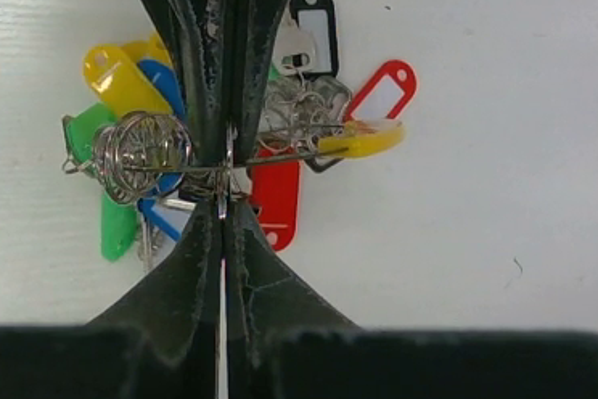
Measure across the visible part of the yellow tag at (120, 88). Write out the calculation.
Actual span ~ 1.9 cm
Edge pixels: (104, 102), (140, 73)
Span in pixels = sqrt((140 - 104)**2 + (102 - 73)**2) = 46 px
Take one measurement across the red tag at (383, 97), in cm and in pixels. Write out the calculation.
Actual span ~ 2.2 cm
Edge pixels: (367, 83), (400, 112)
Span in pixels = sqrt((400 - 367)**2 + (112 - 83)**2) = 44 px
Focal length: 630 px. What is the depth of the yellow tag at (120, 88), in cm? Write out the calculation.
Depth = focal length * actual span / span in pixels = 630 * 1.9 / 46 = 26.0 cm
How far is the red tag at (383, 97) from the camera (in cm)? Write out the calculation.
Depth = focal length * actual span / span in pixels = 630 * 2.2 / 44 = 31.5 cm
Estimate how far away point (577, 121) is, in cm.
33.7
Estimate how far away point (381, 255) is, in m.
0.304
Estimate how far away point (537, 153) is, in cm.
33.0
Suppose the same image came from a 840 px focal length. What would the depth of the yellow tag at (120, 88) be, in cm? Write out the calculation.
Depth = focal length * actual span / span in pixels = 840 * 1.9 / 46 = 34.7 cm
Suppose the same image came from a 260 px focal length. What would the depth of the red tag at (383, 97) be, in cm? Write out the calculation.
Depth = focal length * actual span / span in pixels = 260 * 2.2 / 44 = 13.0 cm
